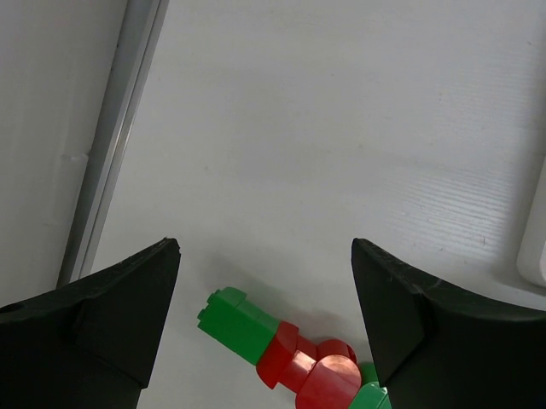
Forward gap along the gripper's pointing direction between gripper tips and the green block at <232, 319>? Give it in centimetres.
About 2.0 cm, forward only.

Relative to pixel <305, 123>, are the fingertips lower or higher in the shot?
In the shot, the fingertips appear lower than pixel <305, 123>.

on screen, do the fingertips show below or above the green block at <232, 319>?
In the image, the fingertips are above the green block at <232, 319>.

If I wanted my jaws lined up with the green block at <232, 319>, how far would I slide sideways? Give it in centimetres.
2.9 cm to the left or so.

